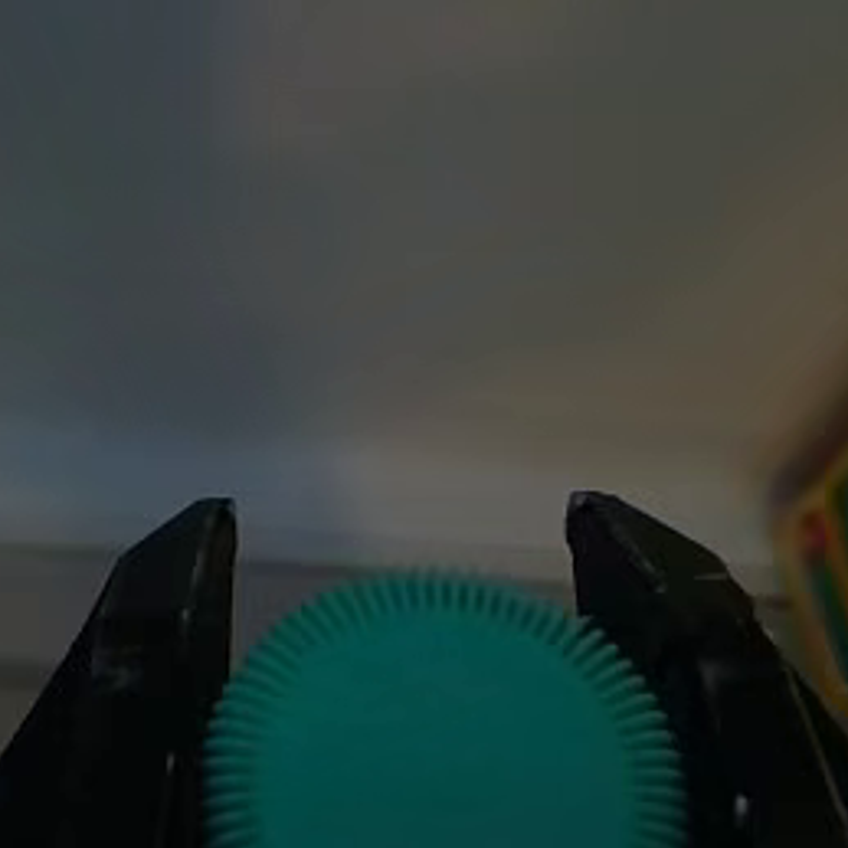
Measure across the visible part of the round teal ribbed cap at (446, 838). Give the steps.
Physical size ~ 2.7 cm
Endpoints: (207, 838), (682, 838)
Size in pixels = 682 - 207 = 475 px
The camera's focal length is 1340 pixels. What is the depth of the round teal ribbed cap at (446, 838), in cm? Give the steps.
Depth = focal length * physical size / size in pixels = 1340 * 2.7 / 475 = 7.6 cm
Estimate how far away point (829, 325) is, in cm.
31.8
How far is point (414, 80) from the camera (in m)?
0.267
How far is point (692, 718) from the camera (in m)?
0.081
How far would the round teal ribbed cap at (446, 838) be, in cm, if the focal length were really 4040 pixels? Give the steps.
Depth = focal length * physical size / size in pixels = 4040 * 2.7 / 475 = 23.0 cm
